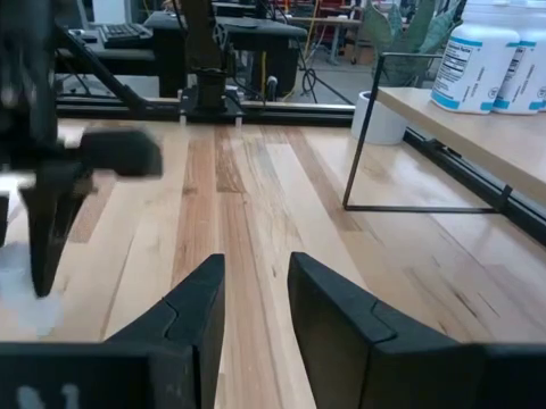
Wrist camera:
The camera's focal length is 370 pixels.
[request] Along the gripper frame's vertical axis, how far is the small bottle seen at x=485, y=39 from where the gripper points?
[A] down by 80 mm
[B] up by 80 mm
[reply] [B]
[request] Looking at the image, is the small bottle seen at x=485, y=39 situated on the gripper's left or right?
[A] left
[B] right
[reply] [B]
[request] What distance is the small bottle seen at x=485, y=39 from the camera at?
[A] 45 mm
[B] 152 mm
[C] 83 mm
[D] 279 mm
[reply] [D]
